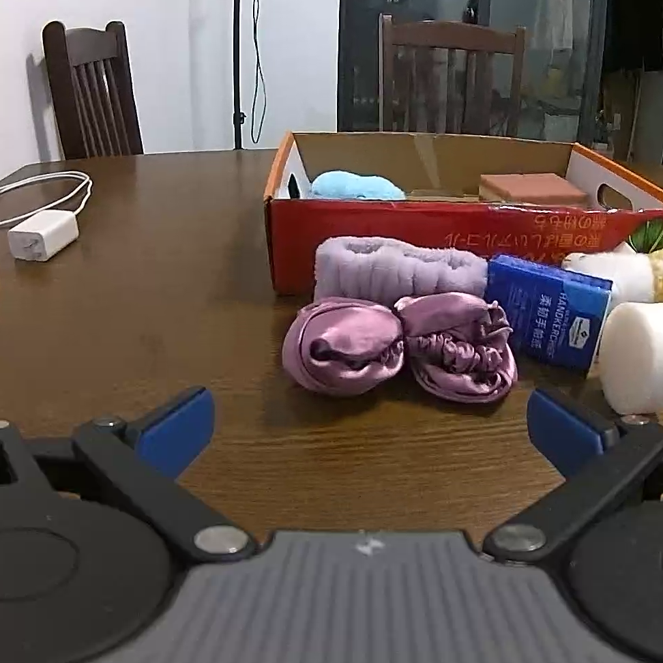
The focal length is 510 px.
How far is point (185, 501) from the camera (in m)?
0.069
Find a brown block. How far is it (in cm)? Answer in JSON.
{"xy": [531, 188], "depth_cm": 48.7}
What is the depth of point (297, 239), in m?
0.319
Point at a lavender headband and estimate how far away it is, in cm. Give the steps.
Position in the image: (399, 268)
Edges: (314, 265), (486, 281)
Size in pixels = √((486 - 314)² + (281 - 265)²) = 173 px
True size ≈ 9.8 cm
Distance from the camera = focal length · true size / size in pixels = 510 · 9.8 / 173 = 28.9 cm
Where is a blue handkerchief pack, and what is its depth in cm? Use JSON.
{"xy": [548, 312], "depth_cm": 27.0}
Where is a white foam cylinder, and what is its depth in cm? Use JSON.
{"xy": [651, 357], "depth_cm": 21.4}
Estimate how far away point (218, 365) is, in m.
0.276
